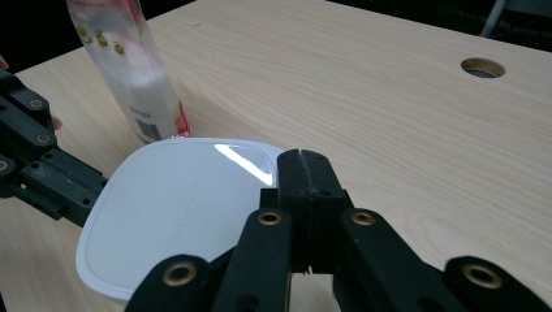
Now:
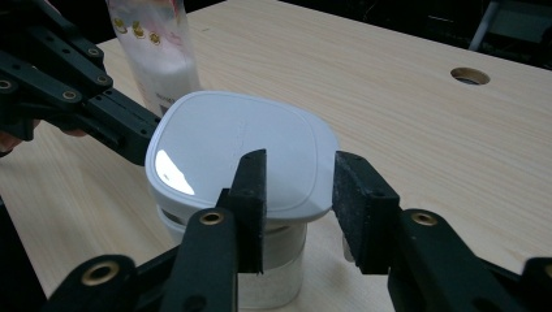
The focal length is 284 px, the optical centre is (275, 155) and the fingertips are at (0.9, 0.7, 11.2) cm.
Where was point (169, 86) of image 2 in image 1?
[142, 99]
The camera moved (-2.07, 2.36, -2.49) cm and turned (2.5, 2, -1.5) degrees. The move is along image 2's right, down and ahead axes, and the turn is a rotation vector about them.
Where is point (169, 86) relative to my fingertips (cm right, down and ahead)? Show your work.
Same point in image 1: (142, 99)
Lens distortion: small
Without the rotation = (142, 99) rotated by (-2.5, -2, 1.5) degrees = (132, 107)
Parallax in x = 132 - 169 = -37 px
Pixels from centre = 132 - 275 = -143 px
Depth = (focal length · move right - pixels from centre · move ahead) / parallax = (284 · (-2.07) - (-143) · (-2.49)) / (-37) = (-587.88 - 356.07) / (-37) = -943.95 / (-37) = 25.5 cm
Right of the camera = (x - centre x) · depth / focal length = (169 - 275) · 25.5 / 284 = -9.5 cm
Down from the camera = (y - centre y) · depth / focal length = (86 - 155) · 25.5 / 284 = -6.2 cm
Offset = (right, down, depth) - fingertips = (-9.5, -6.2, 25.5) - (0.9, 0.7, 11.2) = (-10.4, -6.9, 14.3) cm
Between the fingers? no
